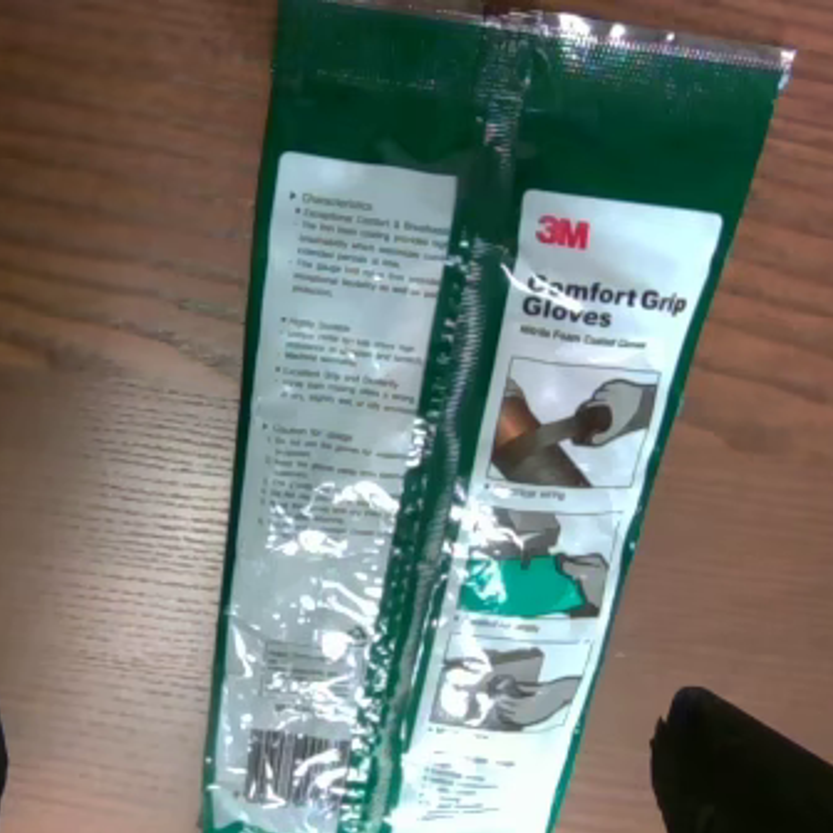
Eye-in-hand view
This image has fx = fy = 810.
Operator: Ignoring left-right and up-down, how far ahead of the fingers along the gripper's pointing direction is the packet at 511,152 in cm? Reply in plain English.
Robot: Still 16.8 cm.
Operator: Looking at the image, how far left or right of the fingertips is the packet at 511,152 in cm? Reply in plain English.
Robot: Approximately 5.4 cm to the right.
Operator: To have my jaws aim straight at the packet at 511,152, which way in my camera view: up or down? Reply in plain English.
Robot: Head up to aim at the packet at 511,152.
